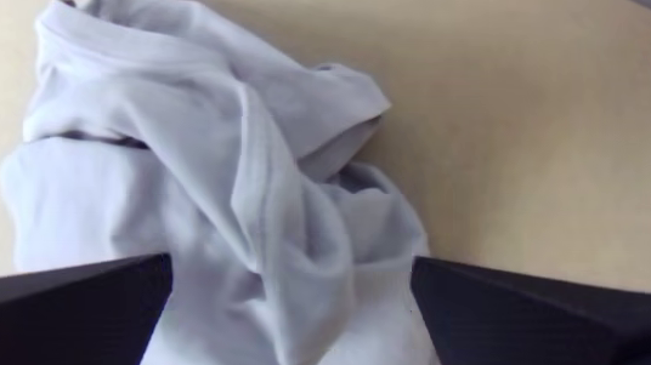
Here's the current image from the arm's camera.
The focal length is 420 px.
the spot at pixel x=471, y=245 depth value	23.2 centimetres
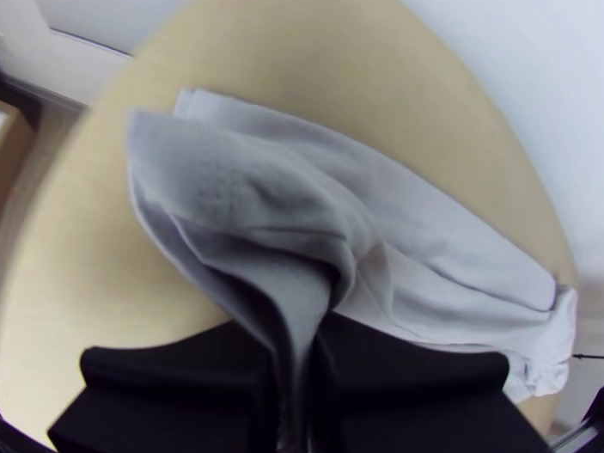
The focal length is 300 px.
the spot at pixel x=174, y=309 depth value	11.3 centimetres
